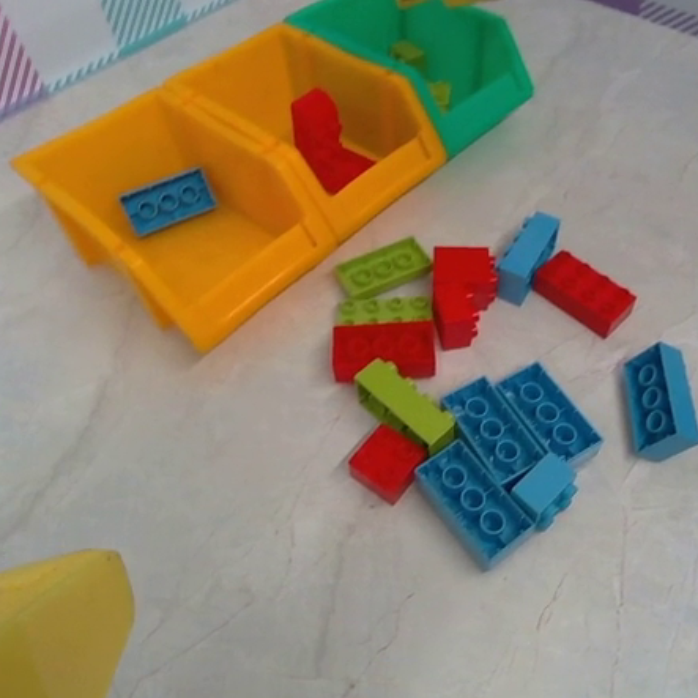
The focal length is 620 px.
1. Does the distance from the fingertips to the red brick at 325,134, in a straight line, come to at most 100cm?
yes
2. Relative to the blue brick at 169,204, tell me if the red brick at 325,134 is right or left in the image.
right
